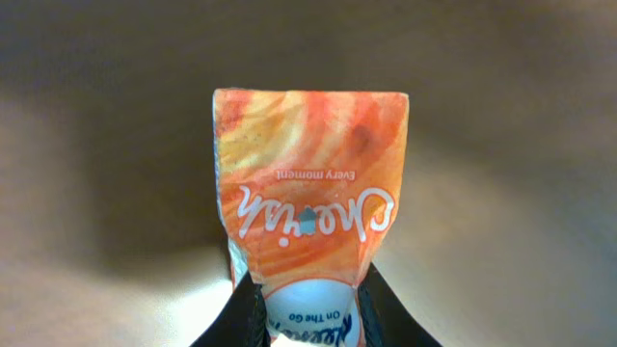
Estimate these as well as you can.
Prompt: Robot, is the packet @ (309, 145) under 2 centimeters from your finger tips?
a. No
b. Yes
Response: a.

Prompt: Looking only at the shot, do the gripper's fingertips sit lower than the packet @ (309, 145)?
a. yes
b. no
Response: a.

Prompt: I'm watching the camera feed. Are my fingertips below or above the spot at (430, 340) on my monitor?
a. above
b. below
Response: a.

